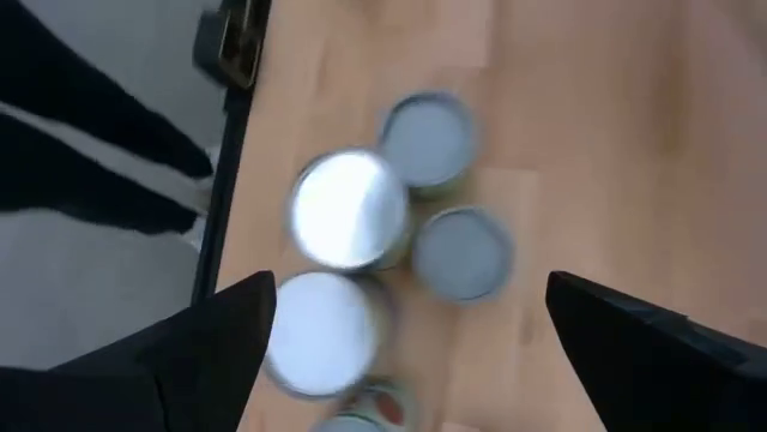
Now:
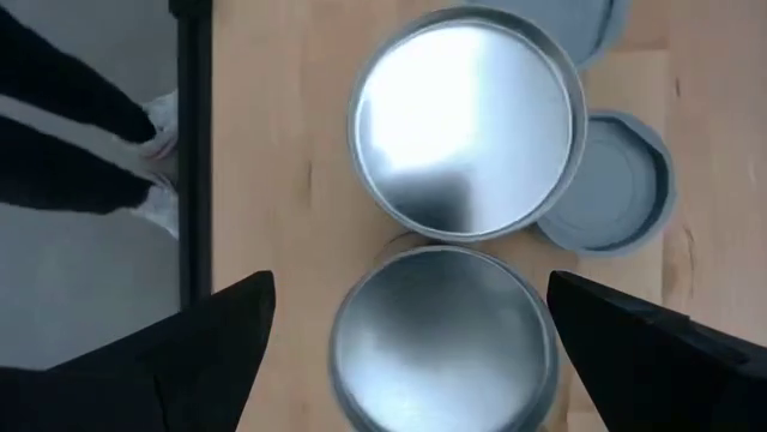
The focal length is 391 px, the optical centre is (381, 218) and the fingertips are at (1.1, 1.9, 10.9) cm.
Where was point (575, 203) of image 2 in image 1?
[449, 263]
